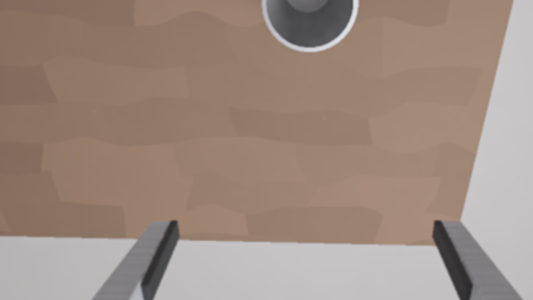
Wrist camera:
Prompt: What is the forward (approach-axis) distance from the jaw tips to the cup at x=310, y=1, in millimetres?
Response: 336 mm

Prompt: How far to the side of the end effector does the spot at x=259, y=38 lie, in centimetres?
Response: Left by 4.6 cm

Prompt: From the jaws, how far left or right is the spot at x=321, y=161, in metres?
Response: Right by 0.021 m

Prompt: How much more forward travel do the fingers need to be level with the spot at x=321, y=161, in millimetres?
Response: 347 mm

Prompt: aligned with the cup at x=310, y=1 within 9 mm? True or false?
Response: False

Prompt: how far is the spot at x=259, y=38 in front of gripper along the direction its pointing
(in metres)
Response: 0.341 m

